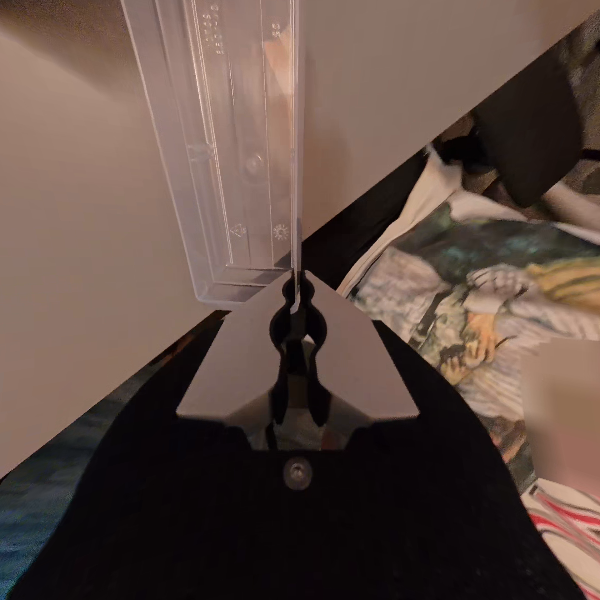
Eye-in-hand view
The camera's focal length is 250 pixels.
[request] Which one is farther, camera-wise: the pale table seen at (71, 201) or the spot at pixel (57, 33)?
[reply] the pale table seen at (71, 201)
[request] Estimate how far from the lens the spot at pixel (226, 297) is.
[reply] 168 mm
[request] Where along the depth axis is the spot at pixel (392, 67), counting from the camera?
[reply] 204 mm
